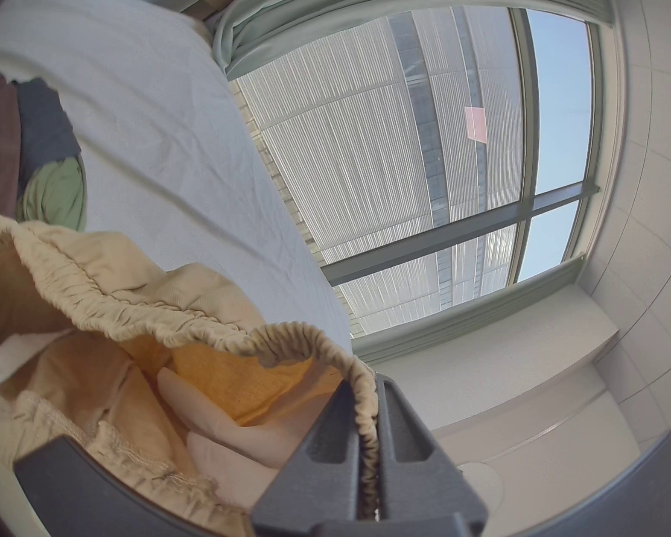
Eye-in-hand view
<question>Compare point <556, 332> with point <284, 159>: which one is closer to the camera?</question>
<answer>Point <284, 159>, it seems.</answer>
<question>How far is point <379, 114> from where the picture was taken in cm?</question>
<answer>98.3 centimeters, roughly.</answer>
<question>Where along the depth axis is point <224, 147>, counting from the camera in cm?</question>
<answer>Close to 64.9 centimeters.</answer>
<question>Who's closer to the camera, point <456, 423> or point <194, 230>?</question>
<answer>Should be point <194, 230>.</answer>
